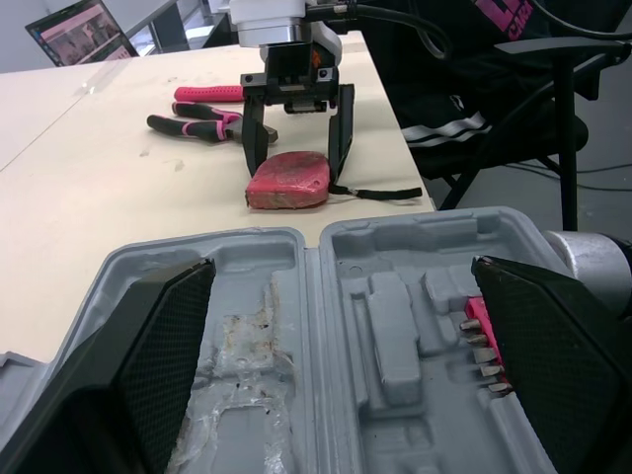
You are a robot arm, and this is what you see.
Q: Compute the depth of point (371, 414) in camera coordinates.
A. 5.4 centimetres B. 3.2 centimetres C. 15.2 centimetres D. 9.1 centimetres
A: C
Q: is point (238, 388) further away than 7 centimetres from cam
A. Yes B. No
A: A
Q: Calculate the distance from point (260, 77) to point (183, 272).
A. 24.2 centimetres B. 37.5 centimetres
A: A
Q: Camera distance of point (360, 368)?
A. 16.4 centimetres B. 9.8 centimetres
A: A
